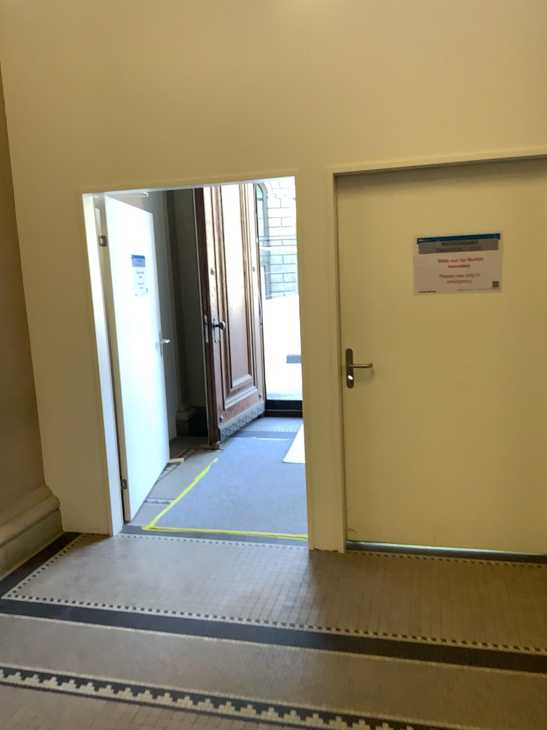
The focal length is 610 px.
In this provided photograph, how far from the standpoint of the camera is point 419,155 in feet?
9.55

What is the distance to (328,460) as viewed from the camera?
327cm

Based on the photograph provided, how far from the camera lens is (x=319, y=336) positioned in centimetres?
317

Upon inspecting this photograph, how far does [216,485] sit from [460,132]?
9.21 ft

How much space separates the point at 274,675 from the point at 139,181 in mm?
2487

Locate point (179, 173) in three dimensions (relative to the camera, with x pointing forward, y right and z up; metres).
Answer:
(3.23, -0.50, 1.02)

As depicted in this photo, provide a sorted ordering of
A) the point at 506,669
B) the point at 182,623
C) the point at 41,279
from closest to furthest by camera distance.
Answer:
the point at 506,669, the point at 182,623, the point at 41,279

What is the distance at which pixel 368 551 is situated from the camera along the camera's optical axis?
3.35 meters

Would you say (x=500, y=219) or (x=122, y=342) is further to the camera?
(x=122, y=342)

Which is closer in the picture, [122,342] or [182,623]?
[182,623]

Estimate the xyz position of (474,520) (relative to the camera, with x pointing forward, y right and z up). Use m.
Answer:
(3.24, 1.07, -0.82)

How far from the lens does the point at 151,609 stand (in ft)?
9.34

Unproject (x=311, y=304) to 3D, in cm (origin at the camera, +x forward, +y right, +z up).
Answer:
(316, 20, 31)

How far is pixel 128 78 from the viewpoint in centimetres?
321

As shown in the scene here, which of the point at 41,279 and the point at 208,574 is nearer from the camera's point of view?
the point at 208,574

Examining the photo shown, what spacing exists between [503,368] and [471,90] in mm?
1341

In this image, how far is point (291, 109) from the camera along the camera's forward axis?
3.03 metres

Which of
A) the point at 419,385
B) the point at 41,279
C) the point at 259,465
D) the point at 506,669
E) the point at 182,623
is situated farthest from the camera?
the point at 259,465

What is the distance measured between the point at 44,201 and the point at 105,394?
45.4 inches

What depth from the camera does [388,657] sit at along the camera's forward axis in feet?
7.96

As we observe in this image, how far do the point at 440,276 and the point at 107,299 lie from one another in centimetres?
193

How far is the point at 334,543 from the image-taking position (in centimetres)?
336

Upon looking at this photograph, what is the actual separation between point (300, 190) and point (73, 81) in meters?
1.40
